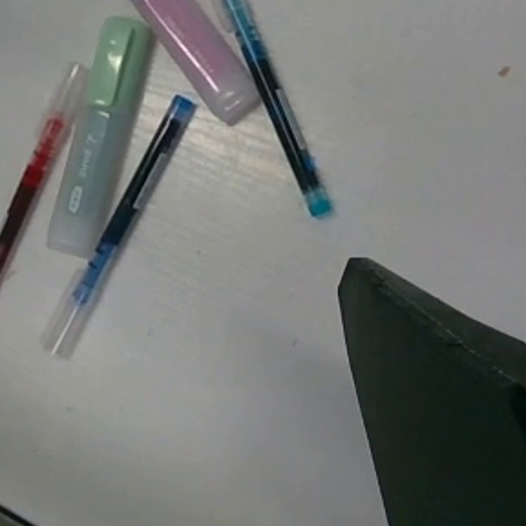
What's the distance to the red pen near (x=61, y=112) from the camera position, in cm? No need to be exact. 36 cm
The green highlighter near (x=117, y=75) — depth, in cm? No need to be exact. 34 cm
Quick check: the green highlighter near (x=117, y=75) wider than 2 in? no
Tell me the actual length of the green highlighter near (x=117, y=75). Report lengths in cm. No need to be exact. 12 cm
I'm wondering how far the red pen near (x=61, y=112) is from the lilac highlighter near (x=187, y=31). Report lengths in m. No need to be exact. 0.08 m
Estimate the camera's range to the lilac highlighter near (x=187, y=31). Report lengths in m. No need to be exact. 0.33 m
